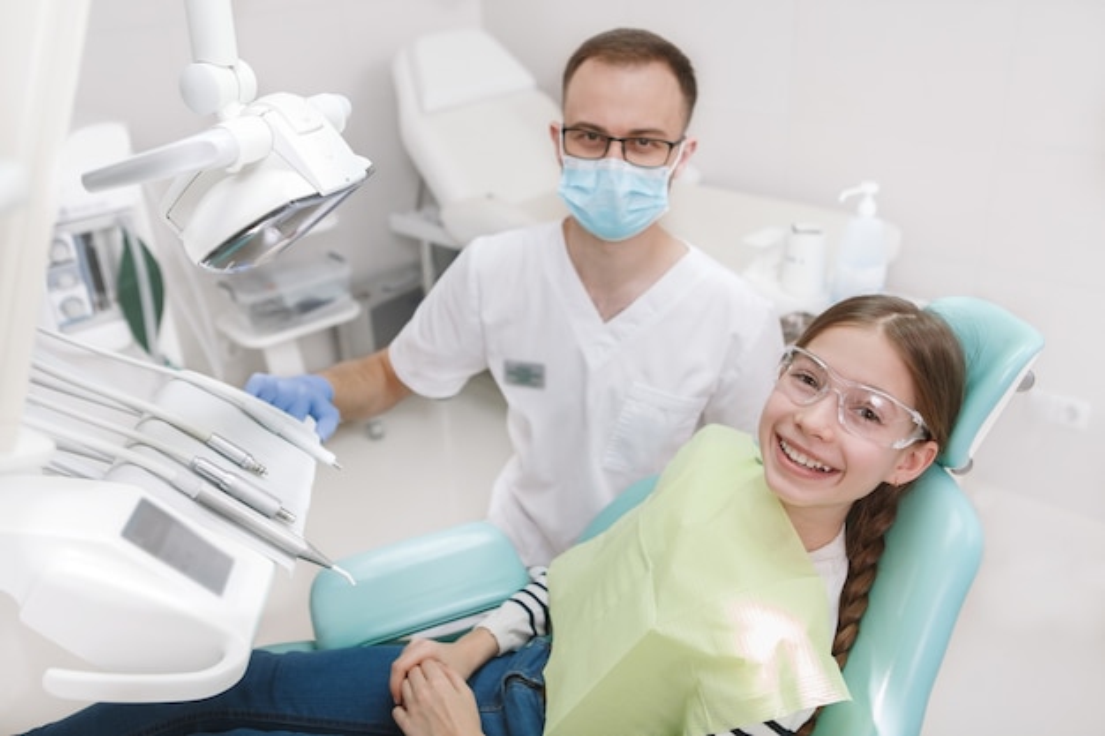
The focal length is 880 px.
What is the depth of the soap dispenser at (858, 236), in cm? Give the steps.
Opposite edges: (868, 181), (857, 295)
Real span ≈ 25.7 cm
Apparent span = √((868 - 857)² + (295 - 181)²) = 115 px
Depth = focal length · real span / apparent span = 880 · 25.7 / 115 = 196.7 cm
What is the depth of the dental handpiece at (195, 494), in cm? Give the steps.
Opposite edges: (26, 420), (351, 575)
Real span ≈ 31.9 cm
Apparent span = √((351 - 26)² + (575 - 420)²) = 360 px
Depth = focal length · real span / apparent span = 880 · 31.9 / 360 = 78.0 cm
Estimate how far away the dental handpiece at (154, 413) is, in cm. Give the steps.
Opposite edges: (34, 368), (262, 464)
Real span ≈ 24.2 cm
Apparent span = √((262 - 34)² + (464 - 368)²) = 247 px
Depth = focal length · real span / apparent span = 880 · 24.2 / 247 = 86.2 cm
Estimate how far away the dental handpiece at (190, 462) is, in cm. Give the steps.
Opposite edges: (30, 420), (295, 521)
Real span ≈ 26.2 cm
Apparent span = √((295 - 30)² + (521 - 420)²) = 284 px
Depth = focal length · real span / apparent span = 880 · 26.2 / 284 = 81.2 cm
